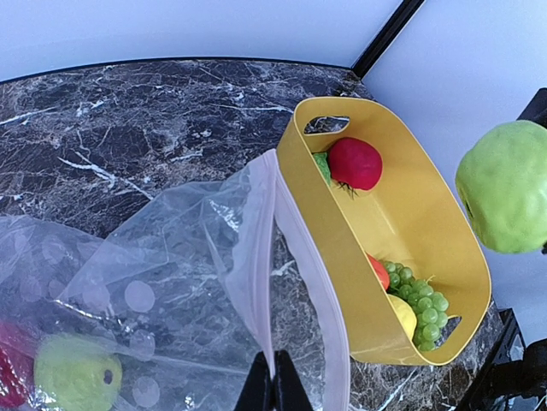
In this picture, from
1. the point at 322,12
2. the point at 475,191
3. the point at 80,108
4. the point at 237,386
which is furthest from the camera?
the point at 322,12

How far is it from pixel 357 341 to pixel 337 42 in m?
0.617

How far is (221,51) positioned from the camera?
498 mm

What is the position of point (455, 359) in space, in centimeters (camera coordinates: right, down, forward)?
(30.5, 24.6, 36.2)

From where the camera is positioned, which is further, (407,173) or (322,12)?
(322,12)

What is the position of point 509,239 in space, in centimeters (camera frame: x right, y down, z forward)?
(12.5, 1.7, 11.4)

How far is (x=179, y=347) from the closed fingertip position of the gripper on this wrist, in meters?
0.187

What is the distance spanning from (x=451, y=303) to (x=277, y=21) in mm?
552

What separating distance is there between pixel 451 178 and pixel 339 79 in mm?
344

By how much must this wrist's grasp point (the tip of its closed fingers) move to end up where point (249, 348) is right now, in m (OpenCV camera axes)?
(-0.018, 0.085, 0.172)

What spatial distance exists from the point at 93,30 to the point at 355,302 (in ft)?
1.635

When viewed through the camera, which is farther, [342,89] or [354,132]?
[342,89]

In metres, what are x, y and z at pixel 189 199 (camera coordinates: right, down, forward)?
(-0.085, -0.007, 0.317)

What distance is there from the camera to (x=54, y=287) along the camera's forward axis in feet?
0.701

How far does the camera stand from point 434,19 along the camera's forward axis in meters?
0.507

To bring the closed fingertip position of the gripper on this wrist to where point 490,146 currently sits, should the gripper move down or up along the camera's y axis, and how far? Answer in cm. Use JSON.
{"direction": "up", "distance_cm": 8.6}

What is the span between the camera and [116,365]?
0.197 metres

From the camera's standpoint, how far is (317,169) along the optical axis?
0.258m

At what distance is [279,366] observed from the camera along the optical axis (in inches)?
3.06

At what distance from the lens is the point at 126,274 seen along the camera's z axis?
253 millimetres

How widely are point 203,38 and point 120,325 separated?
46.3cm

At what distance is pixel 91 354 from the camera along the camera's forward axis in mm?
188

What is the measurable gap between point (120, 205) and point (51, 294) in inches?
4.70

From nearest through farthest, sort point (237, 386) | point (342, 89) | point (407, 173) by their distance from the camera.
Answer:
point (237, 386)
point (407, 173)
point (342, 89)

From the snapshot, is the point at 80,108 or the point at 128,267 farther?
the point at 80,108

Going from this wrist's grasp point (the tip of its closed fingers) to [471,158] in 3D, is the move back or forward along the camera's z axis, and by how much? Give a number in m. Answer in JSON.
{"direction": "forward", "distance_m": 0.037}

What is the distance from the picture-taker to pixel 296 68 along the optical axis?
0.558 m
